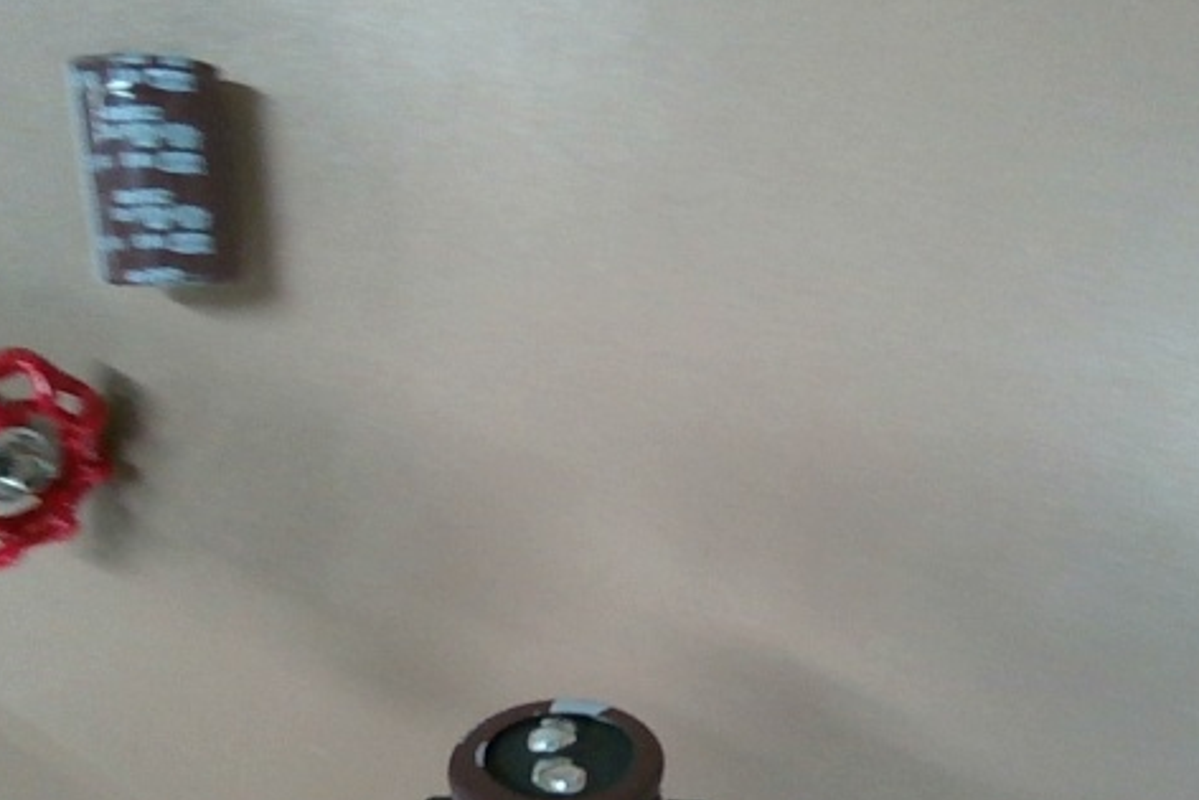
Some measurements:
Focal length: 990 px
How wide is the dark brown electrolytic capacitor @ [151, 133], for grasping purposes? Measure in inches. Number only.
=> 1.1
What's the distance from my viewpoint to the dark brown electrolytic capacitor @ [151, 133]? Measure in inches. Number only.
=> 7.9
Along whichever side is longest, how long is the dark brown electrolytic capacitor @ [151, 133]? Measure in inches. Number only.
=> 1.8
